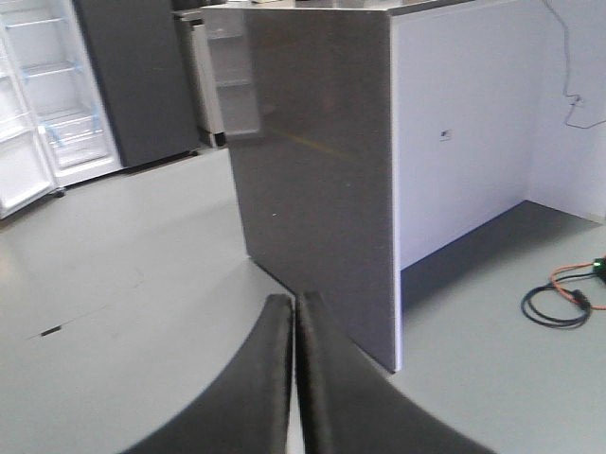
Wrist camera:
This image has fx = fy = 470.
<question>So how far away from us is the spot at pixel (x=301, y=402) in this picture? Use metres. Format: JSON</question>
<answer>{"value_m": 0.10}</answer>
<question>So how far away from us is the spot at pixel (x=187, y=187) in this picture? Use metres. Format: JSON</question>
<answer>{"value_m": 2.48}</answer>
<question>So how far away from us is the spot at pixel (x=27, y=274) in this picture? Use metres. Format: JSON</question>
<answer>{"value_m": 1.88}</answer>
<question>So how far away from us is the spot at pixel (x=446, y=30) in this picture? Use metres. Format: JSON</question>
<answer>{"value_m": 1.39}</answer>
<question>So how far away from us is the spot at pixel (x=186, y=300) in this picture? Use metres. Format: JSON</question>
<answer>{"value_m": 1.61}</answer>
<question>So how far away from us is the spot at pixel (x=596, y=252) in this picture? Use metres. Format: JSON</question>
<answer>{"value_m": 1.64}</answer>
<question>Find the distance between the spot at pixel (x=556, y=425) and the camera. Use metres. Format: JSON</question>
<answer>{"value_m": 1.07}</answer>
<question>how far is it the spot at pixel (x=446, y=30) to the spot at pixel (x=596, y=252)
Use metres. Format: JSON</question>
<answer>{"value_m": 0.94}</answer>
